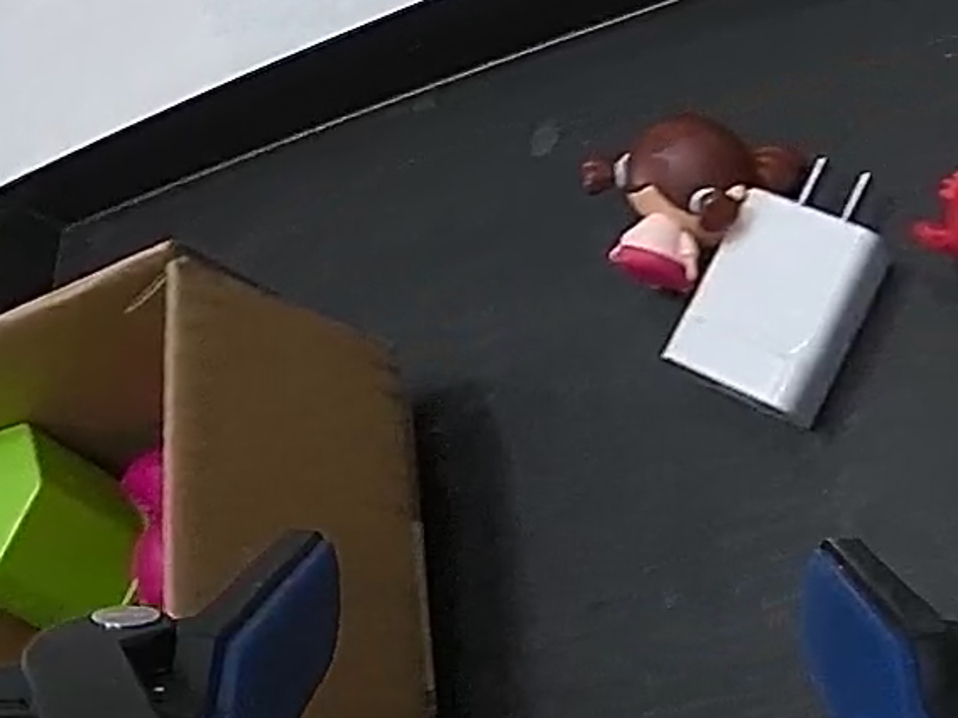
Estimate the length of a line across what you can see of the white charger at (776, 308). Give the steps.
True size ≈ 4.7 cm
Opposite edges: (735, 393), (825, 211)
Apparent size = √((825 − 735)² + (393 − 211)²) = 203 px
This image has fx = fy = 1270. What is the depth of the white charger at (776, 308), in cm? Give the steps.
Depth = focal length × true size ÷ apparent size = 1270 × 4.7 ÷ 203 = 29.4 cm
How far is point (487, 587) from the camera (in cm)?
31.9
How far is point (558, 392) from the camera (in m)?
0.33
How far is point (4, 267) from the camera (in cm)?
43.6
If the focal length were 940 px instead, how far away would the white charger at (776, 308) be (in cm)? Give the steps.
Depth = focal length × true size ÷ apparent size = 940 × 4.7 ÷ 203 = 21.8 cm
